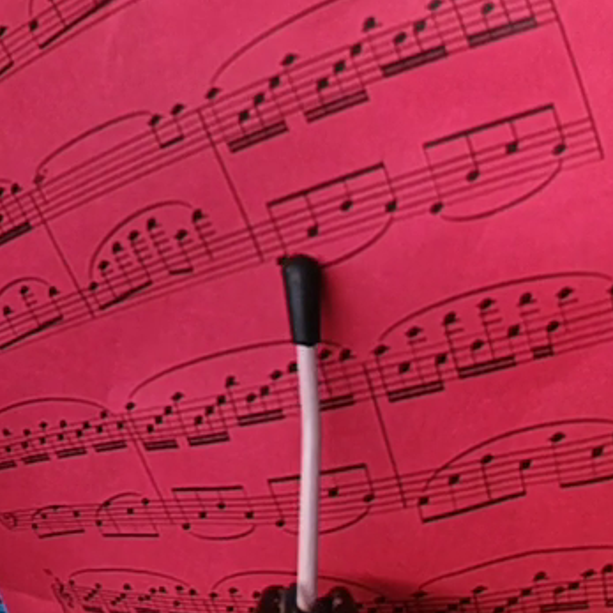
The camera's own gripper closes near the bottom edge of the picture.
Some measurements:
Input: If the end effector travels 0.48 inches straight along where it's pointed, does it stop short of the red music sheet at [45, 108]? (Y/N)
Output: Y
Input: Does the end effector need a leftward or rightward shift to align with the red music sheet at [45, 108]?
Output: Confirmed: left.
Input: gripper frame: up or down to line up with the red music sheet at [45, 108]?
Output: It's up.
